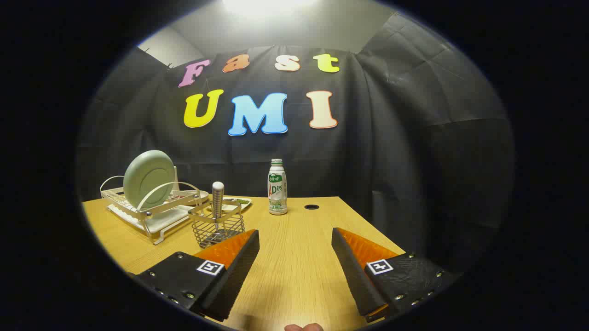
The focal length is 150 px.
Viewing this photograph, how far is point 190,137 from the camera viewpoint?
749 mm

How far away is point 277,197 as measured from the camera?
0.448 m

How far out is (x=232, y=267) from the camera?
2.85 inches

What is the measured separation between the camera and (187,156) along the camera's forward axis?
75.1 cm

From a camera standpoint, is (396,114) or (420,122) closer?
(420,122)

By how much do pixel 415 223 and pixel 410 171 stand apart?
0.906ft

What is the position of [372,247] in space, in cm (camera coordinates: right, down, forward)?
(6.0, 7.0, 9.5)

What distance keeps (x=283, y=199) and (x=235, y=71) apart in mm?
1025

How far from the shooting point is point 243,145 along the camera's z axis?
78.3 cm

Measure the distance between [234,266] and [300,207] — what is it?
46.5 cm

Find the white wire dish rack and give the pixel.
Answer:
[152, 212]

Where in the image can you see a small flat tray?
(235, 202)

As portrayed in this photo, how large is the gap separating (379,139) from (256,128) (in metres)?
0.673

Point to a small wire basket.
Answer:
[218, 229]

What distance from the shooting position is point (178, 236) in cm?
22.8

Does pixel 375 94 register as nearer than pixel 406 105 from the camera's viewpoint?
No

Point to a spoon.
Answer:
(218, 197)

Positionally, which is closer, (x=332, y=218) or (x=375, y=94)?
(x=332, y=218)

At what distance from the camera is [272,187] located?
0.447 meters

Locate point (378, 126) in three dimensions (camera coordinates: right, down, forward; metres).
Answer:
(0.441, -0.283, 0.713)

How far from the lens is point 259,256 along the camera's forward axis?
0.219 m

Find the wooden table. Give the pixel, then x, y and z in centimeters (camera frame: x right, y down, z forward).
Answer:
(294,267), at (-0.5, 17.2, 19.0)

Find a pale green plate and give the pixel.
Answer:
(148, 179)
